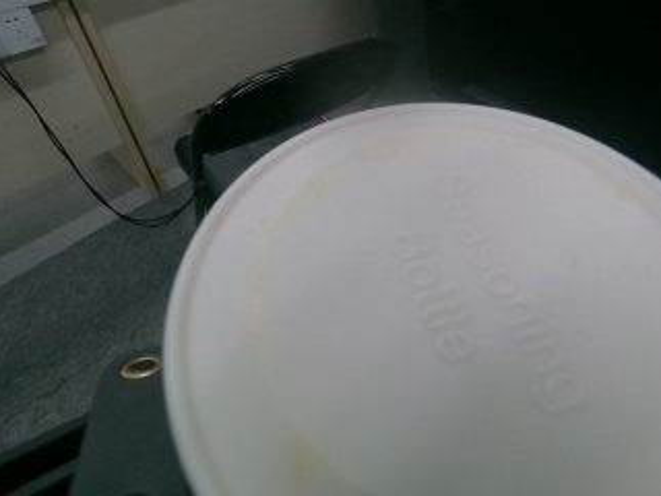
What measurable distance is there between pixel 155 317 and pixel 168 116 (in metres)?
0.702

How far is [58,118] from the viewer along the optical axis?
1.437m

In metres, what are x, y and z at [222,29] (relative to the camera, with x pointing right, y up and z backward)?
(-0.356, 0.723, -1.520)

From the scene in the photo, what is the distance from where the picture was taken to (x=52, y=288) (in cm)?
143.3

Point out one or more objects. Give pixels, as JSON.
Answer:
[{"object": "white lid", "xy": [480, 311]}]

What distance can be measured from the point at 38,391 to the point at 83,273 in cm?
37.5

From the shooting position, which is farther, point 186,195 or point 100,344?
point 186,195

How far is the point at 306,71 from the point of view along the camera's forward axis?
727 millimetres

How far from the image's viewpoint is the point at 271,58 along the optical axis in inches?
65.88

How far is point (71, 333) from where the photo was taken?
52.12 inches

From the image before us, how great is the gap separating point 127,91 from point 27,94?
25.6 centimetres

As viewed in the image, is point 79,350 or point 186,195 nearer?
point 79,350

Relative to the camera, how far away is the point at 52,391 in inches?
47.94

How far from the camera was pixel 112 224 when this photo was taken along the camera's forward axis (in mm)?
1592

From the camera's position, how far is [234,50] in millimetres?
1582

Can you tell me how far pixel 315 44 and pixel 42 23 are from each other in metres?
0.868

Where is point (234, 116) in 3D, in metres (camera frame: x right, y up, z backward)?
(-0.151, 0.209, -0.731)
